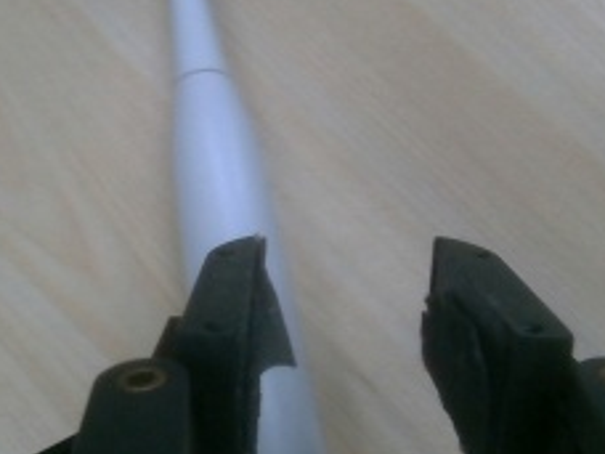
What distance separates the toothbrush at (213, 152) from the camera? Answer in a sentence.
The distance from the camera to the toothbrush at (213, 152) is 15.5 centimeters.

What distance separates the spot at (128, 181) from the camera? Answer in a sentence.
The distance from the camera to the spot at (128, 181) is 16.3 centimeters.

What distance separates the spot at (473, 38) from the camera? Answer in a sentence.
The distance from the camera to the spot at (473, 38) is 18.5 centimeters.

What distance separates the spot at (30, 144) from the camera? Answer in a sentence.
The distance from the camera to the spot at (30, 144) is 16.5 centimeters.

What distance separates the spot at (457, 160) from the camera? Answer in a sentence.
The distance from the camera to the spot at (457, 160) is 17.1 centimeters.

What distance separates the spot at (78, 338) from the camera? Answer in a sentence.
The distance from the camera to the spot at (78, 338) is 14.9 centimeters.

